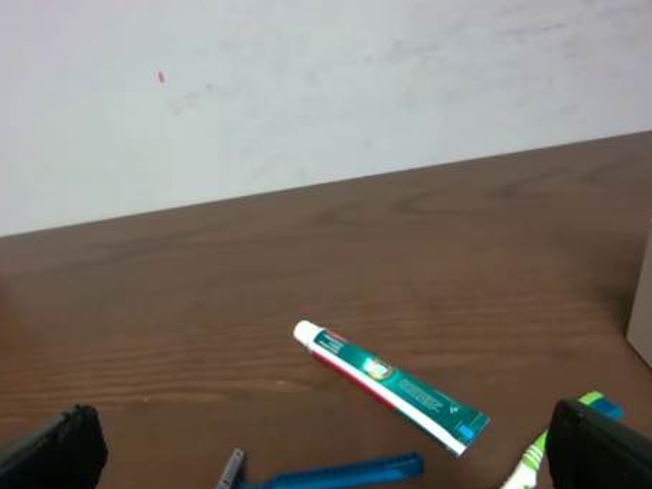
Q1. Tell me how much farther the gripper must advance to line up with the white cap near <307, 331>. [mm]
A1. For the fingertips to be even with the white cap near <307, 331>, the arm must advance 219 millimeters.

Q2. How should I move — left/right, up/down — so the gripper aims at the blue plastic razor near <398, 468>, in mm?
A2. To face the blue plastic razor near <398, 468> head-on, the hand should translate 47 millimeters to the right and 142 millimeters down.

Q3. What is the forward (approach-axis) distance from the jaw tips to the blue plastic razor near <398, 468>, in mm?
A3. The blue plastic razor near <398, 468> lies ahead of the gripper tips, along the gripper axis, by 109 millimeters.

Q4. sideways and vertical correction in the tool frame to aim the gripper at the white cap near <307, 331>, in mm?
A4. The sideways and vertical offset from the gripper's axis to the white cap near <307, 331> is 4 millimeters to the left and 128 millimeters down.

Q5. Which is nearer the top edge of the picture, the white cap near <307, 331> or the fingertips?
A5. The white cap near <307, 331> is nearer the top of the picture than the fingertips.

